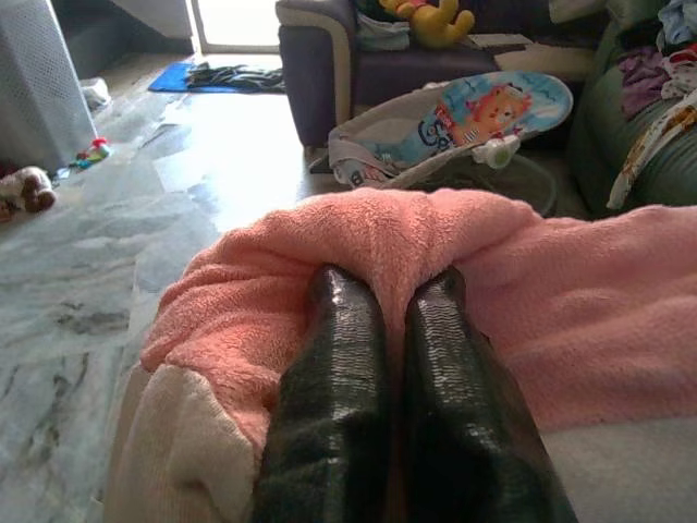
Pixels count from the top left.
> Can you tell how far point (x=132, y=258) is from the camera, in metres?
1.15 metres
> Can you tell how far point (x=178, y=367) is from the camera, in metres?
0.08 metres
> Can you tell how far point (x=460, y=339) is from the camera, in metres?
0.07 metres
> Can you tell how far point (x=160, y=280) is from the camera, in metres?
1.09 metres
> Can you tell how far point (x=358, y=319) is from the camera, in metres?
0.07 metres
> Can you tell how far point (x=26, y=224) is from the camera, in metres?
1.24 metres
